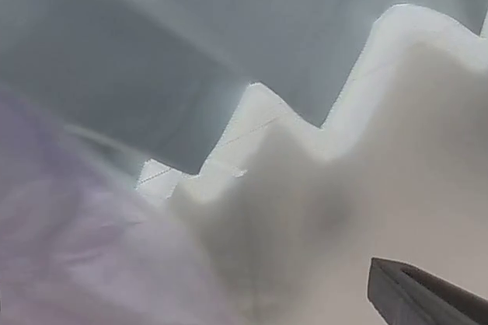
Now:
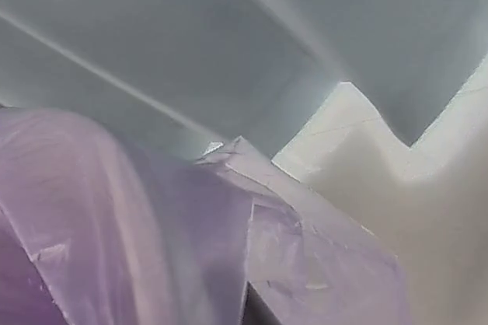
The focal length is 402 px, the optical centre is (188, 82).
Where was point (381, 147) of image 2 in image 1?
[298, 136]
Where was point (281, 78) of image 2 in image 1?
[192, 89]
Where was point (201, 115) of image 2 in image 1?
[126, 135]
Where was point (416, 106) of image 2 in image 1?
[314, 89]
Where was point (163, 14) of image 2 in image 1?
[72, 45]
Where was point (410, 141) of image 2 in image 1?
[319, 122]
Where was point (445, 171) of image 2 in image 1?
[355, 144]
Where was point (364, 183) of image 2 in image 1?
[285, 172]
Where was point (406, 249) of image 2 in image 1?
[335, 222]
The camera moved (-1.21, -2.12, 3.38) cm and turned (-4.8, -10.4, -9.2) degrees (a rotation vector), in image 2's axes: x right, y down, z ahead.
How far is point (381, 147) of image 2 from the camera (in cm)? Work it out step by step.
In image 1: (298, 136)
Lens distortion: too large to triangulate
Depth ≈ 46.7 cm
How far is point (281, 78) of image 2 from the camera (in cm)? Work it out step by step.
In image 1: (192, 89)
Lens distortion: small
Corrected for the turn = (192, 89) rotated by (4.8, 10.4, 9.2) degrees = (267, 62)
Disparity in y = 62 - 78 = -16 px
Pixels from centre = 62 - 82 = -20 px
Depth = (focal length * move down - pixels from centre * move ahead) / disparity = (402 * (-2.12) - (-20) * 3.38) / (-16) = (-852.24 - (-67.6)) / (-16) = -784.64 / (-16) = 49.0 cm
